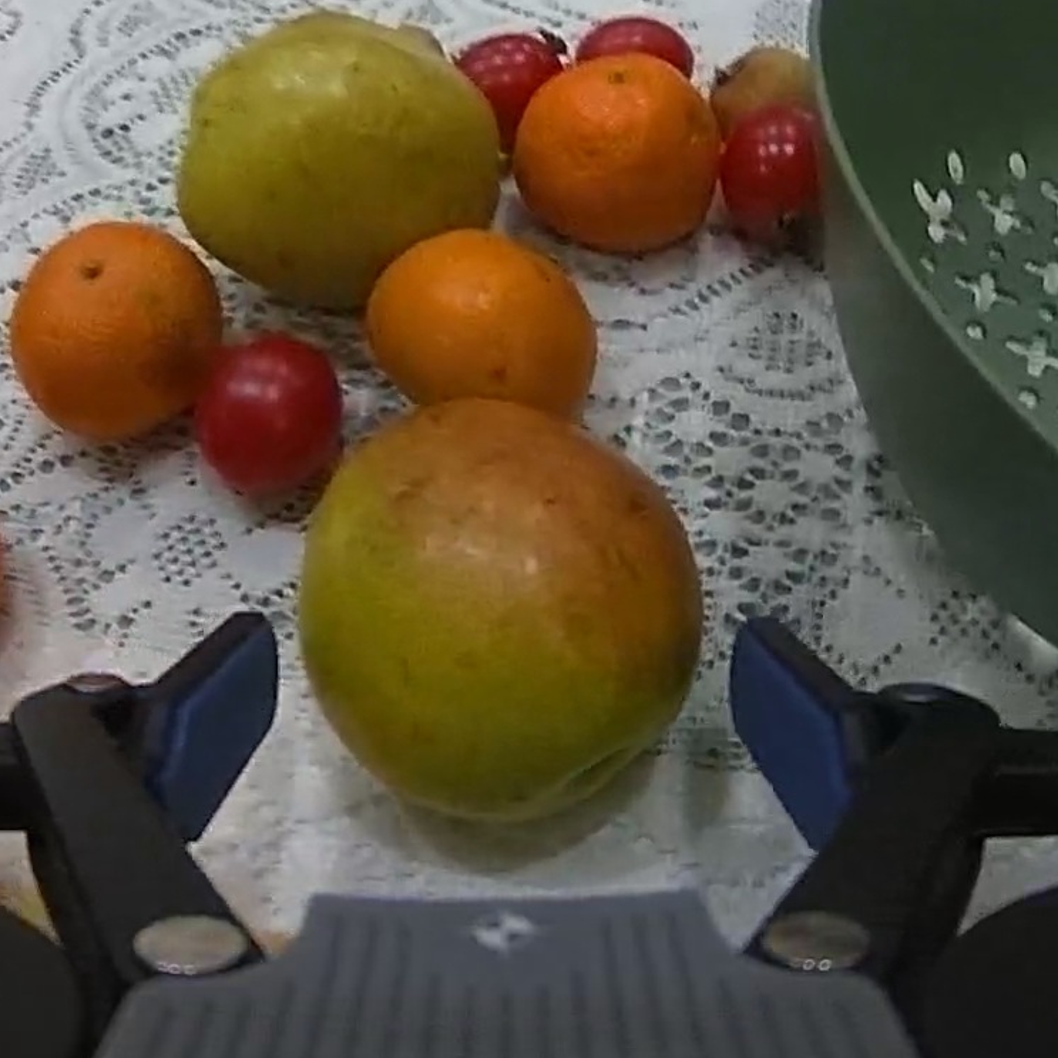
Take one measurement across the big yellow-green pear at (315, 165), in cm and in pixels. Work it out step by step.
True size ~ 6.5 cm
Opposite edges: (198, 241), (460, 73)
Size in pixels = sqrt((460 - 198)**2 + (241 - 73)**2) = 311 px
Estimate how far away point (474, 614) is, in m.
0.12
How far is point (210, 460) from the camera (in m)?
0.21
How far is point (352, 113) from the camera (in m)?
0.20
